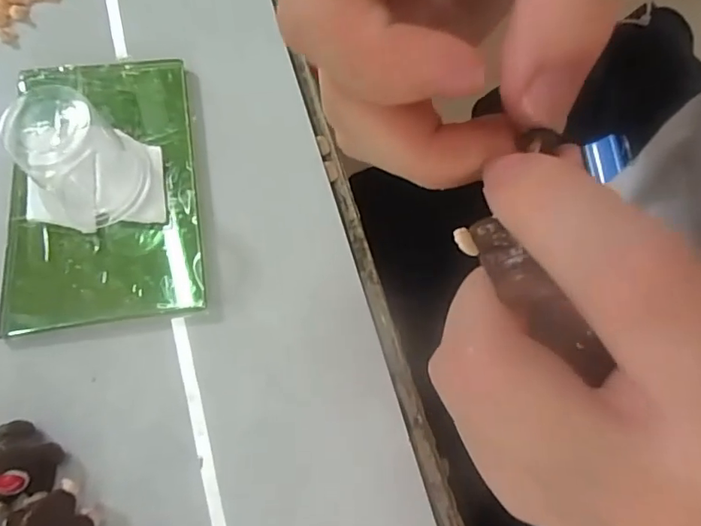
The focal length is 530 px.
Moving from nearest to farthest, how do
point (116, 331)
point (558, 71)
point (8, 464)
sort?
point (558, 71), point (8, 464), point (116, 331)

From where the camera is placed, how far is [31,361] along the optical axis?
164mm

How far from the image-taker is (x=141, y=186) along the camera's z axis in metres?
0.18

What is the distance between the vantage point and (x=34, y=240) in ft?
0.57

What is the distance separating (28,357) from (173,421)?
0.176 ft

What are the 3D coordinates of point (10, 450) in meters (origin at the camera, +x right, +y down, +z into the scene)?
(-0.097, 0.053, 0.142)

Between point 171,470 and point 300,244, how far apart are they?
86 millimetres

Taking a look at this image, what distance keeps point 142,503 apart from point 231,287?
2.81 inches

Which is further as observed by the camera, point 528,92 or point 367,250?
point 367,250

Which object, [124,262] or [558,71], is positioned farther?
[124,262]

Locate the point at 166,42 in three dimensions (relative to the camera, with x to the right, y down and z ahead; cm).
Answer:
(-7.4, -8.8, 20.5)

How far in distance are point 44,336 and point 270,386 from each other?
7.7 centimetres

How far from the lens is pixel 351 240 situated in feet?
0.64

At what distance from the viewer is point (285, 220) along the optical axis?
0.634 ft

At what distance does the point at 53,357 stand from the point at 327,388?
0.297 feet

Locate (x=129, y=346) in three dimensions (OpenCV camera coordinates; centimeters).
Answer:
(-7.3, 2.8, 16.9)

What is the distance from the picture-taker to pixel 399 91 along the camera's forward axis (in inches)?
4.23

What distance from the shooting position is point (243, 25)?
0.707 ft

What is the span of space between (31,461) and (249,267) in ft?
0.29

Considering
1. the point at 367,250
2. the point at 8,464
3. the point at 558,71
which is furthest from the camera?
the point at 367,250

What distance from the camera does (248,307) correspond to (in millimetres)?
176

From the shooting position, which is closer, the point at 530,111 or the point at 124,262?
the point at 530,111

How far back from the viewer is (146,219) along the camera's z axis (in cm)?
17.6
